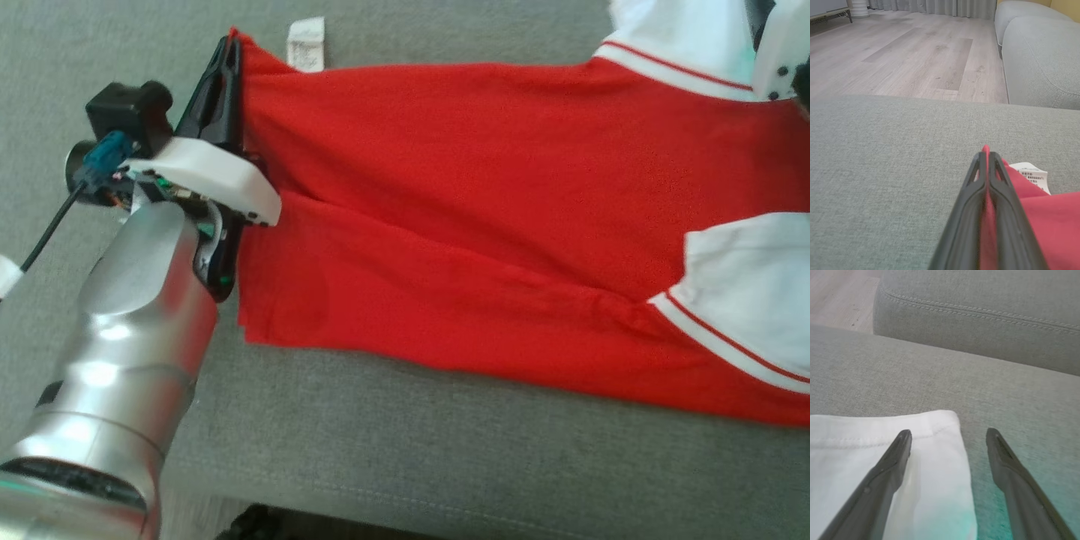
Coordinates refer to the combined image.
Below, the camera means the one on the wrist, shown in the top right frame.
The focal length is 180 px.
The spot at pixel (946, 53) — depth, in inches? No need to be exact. 64 in
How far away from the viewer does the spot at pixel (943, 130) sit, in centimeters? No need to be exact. 22 cm
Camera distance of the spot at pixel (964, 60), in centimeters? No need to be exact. 148 cm
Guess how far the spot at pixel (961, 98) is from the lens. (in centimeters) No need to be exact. 102 cm
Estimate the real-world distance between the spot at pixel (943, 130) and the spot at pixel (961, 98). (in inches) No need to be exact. 33 in
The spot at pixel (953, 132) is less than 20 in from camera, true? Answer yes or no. yes
